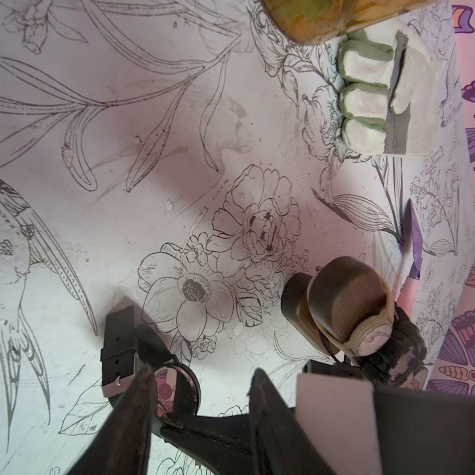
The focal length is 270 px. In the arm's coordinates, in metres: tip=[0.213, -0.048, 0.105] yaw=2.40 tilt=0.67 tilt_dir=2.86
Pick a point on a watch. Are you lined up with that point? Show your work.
Watch: pixel (120, 345)
Where the gripper would land, going straight down: (117, 292)
Offset right in the picture ≈ -0.007 m
Offset up in the picture ≈ -0.020 m
Picture right, in the arm's axes = (cos(yaw), sin(yaw)) = (cos(2.40), sin(2.40)) = (-0.737, 0.675)
Picture up, in the arm's axes = (-sin(yaw), cos(yaw)) = (-0.675, -0.737)
Move = offset right · picture right + offset up · picture up = -0.007 · (-0.737, 0.675) + (-0.020) · (-0.675, -0.737) = (0.019, 0.010) m
New position = tip + move = (0.213, -0.048) + (0.019, 0.010) = (0.232, -0.038) m
Distance to move = √(0.019² + 0.010²) = 0.021 m
Lined up (within 0.02 m)? 0.021 ≥ 0.02, so no
